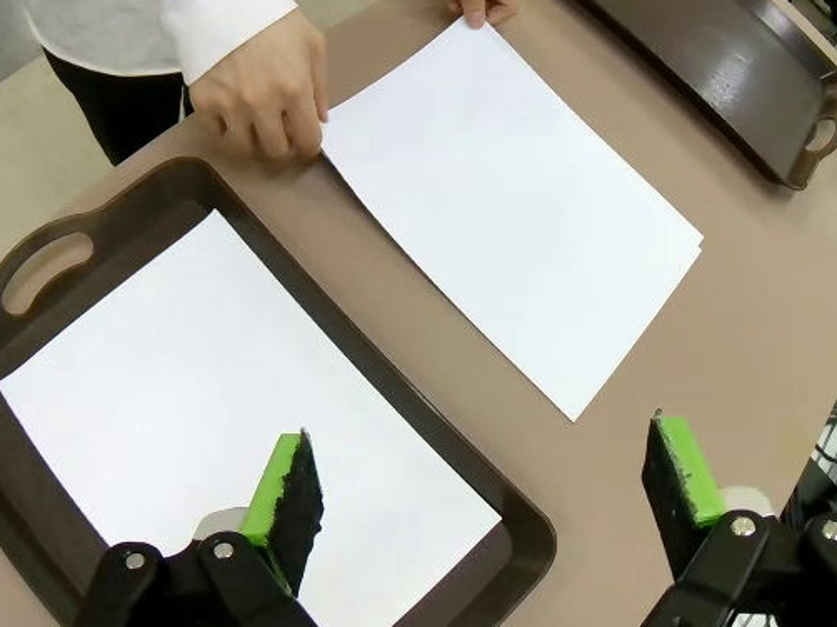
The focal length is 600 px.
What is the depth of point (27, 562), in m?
0.28
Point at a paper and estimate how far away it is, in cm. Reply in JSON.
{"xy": [552, 244], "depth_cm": 48.7}
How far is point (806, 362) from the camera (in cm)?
51.2
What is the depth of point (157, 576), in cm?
8.4
